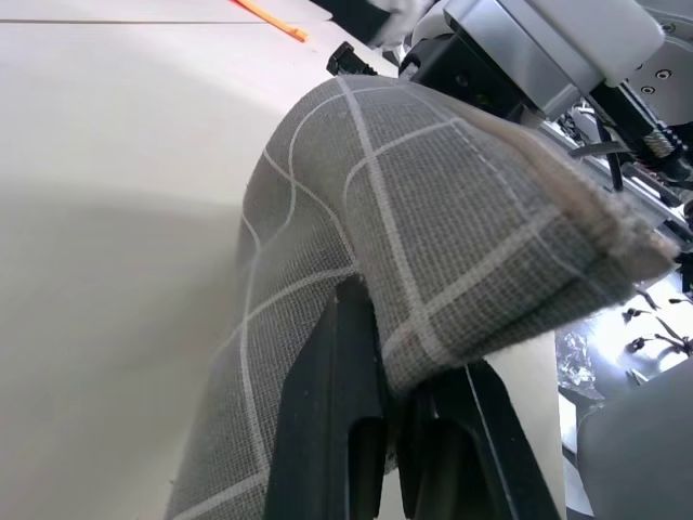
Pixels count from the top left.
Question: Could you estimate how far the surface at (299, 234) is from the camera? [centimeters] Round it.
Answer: The camera is 12cm from the surface at (299, 234).

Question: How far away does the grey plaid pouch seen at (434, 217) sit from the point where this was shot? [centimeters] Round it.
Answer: Roughly 7cm.

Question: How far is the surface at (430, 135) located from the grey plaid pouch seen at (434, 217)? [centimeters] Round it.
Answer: About 2cm, straight-line.

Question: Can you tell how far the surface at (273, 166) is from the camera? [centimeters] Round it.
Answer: Looks like 15cm.

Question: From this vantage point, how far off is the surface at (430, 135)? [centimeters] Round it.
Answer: It's about 8cm away.

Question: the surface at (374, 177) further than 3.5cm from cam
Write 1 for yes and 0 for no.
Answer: 1

